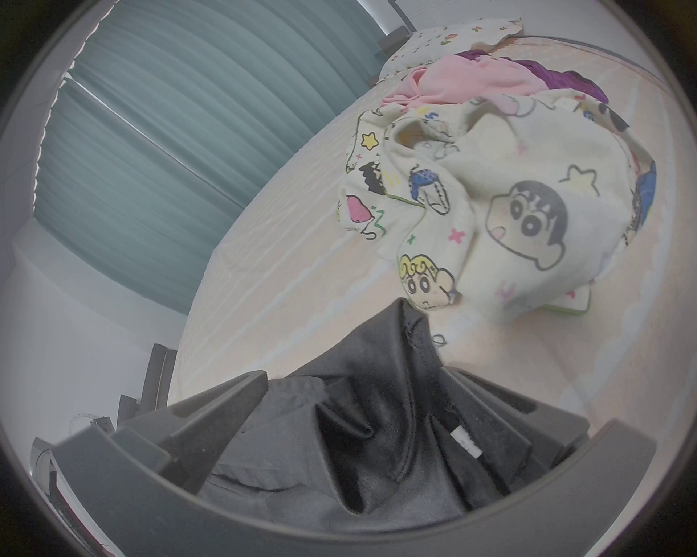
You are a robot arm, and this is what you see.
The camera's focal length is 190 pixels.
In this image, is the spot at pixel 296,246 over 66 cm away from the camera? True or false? false
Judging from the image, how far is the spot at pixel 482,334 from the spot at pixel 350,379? It's about 9.3 cm.
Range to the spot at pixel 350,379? Maybe 12.5 cm.
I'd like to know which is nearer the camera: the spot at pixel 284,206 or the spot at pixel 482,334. The spot at pixel 482,334, I think.
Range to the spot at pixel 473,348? It's about 9.5 cm away.
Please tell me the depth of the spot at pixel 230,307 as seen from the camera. I'd estimate 37.0 cm.
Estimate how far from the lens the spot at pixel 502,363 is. 8.1 cm.
